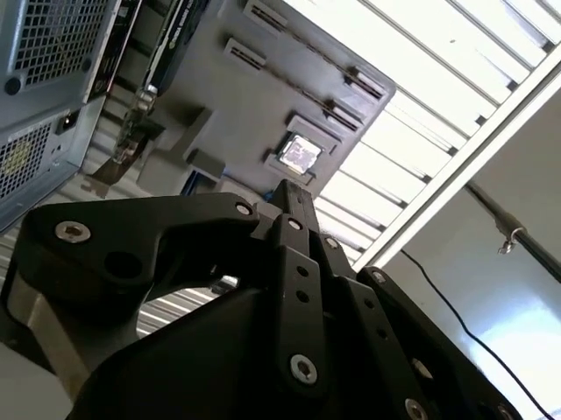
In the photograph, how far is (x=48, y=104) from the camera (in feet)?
0.785

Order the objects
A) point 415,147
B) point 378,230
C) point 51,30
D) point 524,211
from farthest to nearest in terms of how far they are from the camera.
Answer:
1. point 524,211
2. point 378,230
3. point 415,147
4. point 51,30

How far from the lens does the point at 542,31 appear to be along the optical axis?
310mm

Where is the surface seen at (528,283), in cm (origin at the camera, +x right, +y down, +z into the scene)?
(106.9, 32.2, 147.7)

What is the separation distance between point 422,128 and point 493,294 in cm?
146.2

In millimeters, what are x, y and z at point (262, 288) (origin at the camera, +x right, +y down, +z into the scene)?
(-5, 21, 91)

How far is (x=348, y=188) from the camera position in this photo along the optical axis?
15.58 inches

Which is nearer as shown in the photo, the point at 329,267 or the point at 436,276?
the point at 329,267

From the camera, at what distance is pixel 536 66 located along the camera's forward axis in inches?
12.83

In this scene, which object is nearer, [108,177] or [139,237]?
[139,237]

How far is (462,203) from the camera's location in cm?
117.0

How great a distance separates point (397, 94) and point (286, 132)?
116 mm

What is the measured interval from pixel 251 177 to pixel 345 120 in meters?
0.116

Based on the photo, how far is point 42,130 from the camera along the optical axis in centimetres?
28.4

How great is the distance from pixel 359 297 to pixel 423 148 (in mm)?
319

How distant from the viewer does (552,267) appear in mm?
448

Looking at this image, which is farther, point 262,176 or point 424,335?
point 262,176

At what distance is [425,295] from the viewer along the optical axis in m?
1.511

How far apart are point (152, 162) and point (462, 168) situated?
32.4 cm

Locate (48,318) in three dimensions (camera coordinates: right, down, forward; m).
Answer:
(-0.045, 0.021, 0.067)

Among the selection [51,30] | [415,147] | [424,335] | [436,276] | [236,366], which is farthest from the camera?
[436,276]

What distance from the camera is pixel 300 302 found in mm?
80

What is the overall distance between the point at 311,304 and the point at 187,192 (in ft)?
0.859
